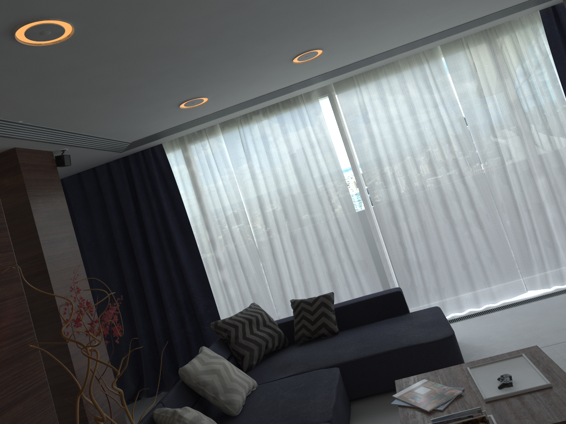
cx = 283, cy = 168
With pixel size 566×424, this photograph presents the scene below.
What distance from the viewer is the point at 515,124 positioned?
184 inches

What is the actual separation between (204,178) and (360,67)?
203 centimetres

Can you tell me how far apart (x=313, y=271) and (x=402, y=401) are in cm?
256

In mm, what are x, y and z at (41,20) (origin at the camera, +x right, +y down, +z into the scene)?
(-1038, -637, 2096)

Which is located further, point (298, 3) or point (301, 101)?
point (301, 101)

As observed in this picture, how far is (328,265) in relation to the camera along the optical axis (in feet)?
16.3

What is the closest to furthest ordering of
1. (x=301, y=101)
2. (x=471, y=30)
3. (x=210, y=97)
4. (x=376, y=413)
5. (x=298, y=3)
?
(x=298, y=3) → (x=376, y=413) → (x=210, y=97) → (x=471, y=30) → (x=301, y=101)

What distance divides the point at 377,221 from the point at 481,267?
3.57ft

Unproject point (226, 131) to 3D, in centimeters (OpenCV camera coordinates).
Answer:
(-60, -40, 526)

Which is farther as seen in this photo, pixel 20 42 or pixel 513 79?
pixel 513 79

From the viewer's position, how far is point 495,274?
470 cm

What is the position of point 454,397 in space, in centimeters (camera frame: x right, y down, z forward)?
(83, 111, 237)

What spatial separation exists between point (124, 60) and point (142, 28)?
1.27 feet

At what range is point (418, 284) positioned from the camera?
4829 mm

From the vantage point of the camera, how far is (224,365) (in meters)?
3.31

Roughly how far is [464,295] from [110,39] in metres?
3.97

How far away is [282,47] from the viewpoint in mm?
3414

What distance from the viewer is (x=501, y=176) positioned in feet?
15.4

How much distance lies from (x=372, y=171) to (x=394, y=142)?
0.37 m

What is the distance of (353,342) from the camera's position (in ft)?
12.4

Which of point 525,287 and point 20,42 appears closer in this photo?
point 20,42

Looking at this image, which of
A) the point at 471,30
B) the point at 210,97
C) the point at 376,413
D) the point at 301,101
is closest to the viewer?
the point at 376,413

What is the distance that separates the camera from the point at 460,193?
15.7ft
